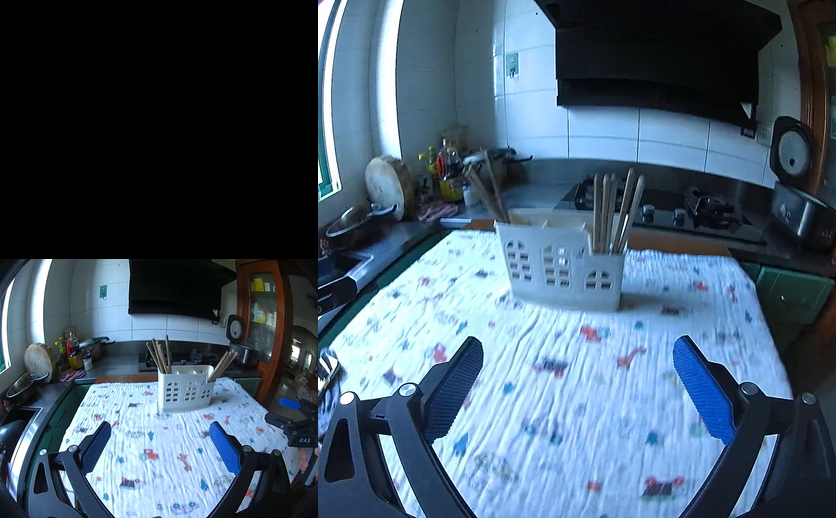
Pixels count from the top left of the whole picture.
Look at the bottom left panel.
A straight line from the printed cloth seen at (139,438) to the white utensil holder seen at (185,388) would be 0.20 m long.
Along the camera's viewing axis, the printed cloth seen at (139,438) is 0.31 m out.
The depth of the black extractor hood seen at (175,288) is 0.81 m.
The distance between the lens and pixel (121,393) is 0.51 m.
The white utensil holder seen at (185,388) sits 0.37 m from the camera.
